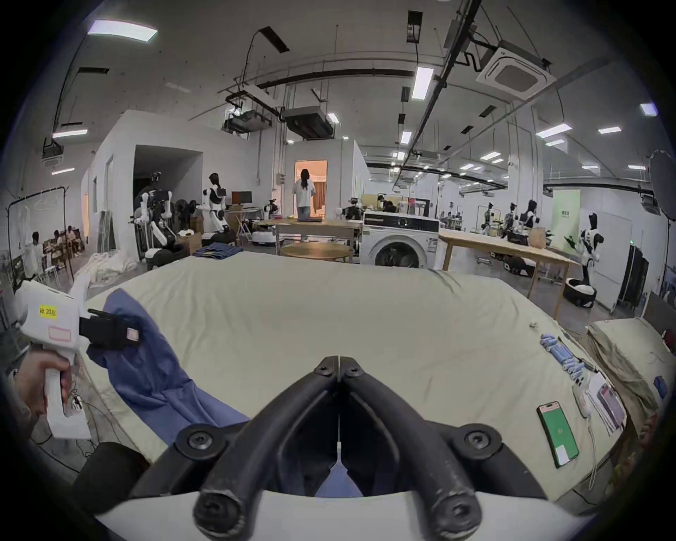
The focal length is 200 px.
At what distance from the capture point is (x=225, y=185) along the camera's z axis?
473.4 centimetres

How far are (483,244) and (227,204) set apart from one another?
5875 millimetres

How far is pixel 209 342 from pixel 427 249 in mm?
1478

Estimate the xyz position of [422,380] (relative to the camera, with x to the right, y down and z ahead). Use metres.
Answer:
(0.173, 0.225, 0.347)

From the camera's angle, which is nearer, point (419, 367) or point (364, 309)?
point (419, 367)

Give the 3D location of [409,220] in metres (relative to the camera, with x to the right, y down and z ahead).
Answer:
(0.531, -0.372, 1.403)

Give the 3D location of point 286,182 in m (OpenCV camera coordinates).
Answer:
(-1.783, -3.031, 6.364)

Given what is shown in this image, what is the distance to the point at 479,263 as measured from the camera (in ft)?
13.000

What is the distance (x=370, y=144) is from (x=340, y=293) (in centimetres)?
933.6

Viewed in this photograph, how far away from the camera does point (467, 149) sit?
6391mm

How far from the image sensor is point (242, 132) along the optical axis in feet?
16.254

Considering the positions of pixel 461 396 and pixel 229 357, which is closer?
pixel 461 396

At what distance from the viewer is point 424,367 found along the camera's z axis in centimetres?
38.4

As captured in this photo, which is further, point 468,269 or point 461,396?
point 468,269

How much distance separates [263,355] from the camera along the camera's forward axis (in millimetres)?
405

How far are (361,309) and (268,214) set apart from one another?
369.0 centimetres

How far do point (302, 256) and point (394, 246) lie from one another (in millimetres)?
815

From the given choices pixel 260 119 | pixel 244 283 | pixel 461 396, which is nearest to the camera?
pixel 461 396

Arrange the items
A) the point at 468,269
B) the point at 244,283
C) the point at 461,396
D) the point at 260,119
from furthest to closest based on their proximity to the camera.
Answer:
the point at 260,119
the point at 468,269
the point at 244,283
the point at 461,396

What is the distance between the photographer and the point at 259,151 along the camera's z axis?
5495mm

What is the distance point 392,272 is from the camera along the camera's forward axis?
40.04 inches

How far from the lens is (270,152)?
17.938 ft

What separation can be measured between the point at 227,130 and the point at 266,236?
4007 mm
